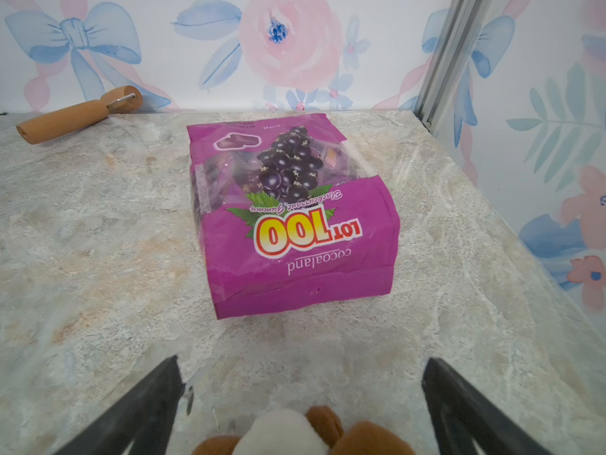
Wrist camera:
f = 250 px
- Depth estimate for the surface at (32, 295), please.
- The estimated depth of the surface at (32, 295) from the camera is 19.0 centimeters.
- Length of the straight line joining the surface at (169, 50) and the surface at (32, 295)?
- Between the surface at (169, 50) and the surface at (32, 295), the distance is 31.4 centimeters.
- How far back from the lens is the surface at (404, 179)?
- From where the picture was taken, the surface at (404, 179) is about 30.7 centimeters away.
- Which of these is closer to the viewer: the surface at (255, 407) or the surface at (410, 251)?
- Comparing the surface at (255, 407) and the surface at (410, 251), the smaller distance from the camera belongs to the surface at (255, 407).
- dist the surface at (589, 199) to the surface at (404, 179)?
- Between the surface at (589, 199) and the surface at (404, 179), the distance is 16.5 centimeters.
